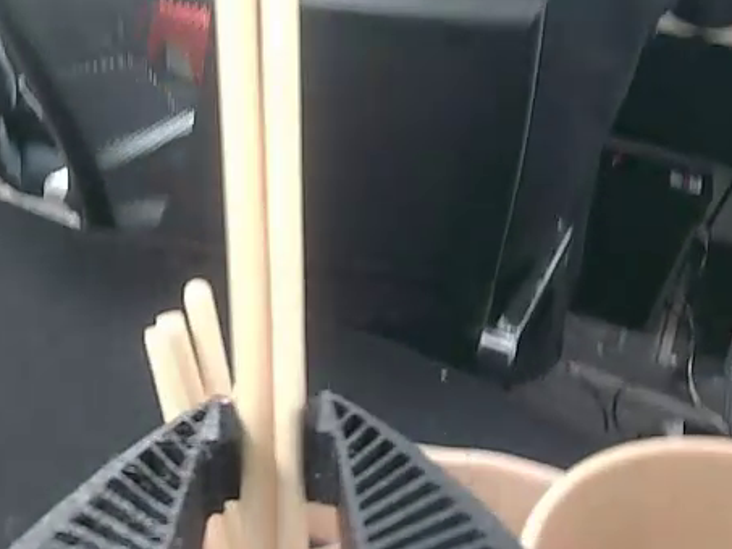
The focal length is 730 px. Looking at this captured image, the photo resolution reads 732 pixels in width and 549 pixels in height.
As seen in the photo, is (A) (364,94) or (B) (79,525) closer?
(B) (79,525)

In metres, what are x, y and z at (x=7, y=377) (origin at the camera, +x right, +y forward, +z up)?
(-0.182, 0.359, -0.052)

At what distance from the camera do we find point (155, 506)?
0.318 feet

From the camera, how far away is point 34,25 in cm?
48.5

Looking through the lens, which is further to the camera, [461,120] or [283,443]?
[461,120]

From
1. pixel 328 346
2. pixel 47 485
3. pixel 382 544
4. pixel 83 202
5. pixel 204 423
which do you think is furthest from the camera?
pixel 83 202

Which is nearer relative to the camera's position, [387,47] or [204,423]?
[204,423]

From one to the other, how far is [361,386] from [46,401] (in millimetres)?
160

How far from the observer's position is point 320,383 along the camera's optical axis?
1.274 ft

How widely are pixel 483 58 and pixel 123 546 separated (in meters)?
0.367

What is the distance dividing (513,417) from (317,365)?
106mm

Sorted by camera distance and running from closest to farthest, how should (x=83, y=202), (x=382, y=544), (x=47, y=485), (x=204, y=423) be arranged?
(x=382, y=544) → (x=204, y=423) → (x=47, y=485) → (x=83, y=202)

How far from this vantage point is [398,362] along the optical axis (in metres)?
0.407

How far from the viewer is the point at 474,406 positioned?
15.28 inches

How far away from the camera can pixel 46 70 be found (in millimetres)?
517

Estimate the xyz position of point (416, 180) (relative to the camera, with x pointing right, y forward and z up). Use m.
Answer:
(0.032, 0.479, 0.061)

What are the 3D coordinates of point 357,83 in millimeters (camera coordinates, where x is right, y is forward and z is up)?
(-5, 441, 114)

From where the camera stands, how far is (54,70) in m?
0.514

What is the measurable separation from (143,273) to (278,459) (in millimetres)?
333

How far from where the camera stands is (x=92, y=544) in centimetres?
8.9

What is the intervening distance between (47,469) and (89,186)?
313mm

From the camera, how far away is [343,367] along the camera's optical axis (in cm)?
40.0

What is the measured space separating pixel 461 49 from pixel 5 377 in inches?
11.67
